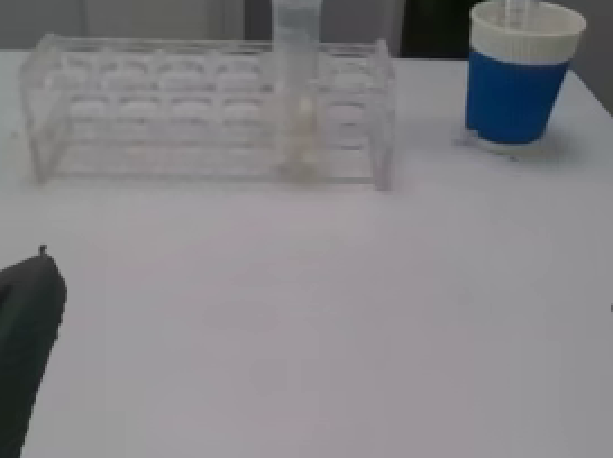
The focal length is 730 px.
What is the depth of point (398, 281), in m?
0.41
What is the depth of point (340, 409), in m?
0.34
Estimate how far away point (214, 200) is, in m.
0.47
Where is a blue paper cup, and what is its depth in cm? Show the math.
Location: (522, 57)
Opposite edges: (470, 72), (562, 78)
Size in the image = √((562 - 470)² + (78 - 72)²) = 92 px
Real size ≈ 6.2 cm
Depth = focal length · real size / size in the image = 730 · 6.2 / 92 = 49.2 cm
